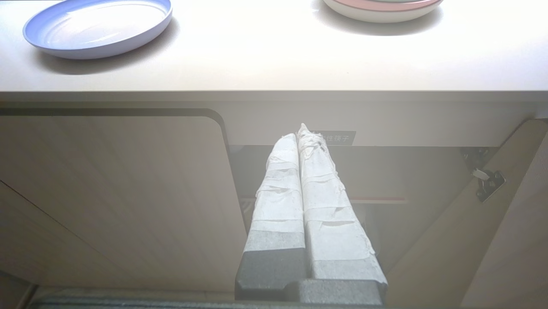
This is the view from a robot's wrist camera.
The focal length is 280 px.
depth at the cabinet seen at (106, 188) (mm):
493
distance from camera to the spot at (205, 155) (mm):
406
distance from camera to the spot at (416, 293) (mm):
663
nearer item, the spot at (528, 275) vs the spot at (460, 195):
spot at (528, 275)
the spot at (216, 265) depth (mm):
802
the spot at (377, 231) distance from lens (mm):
897
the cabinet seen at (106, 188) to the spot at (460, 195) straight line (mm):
631
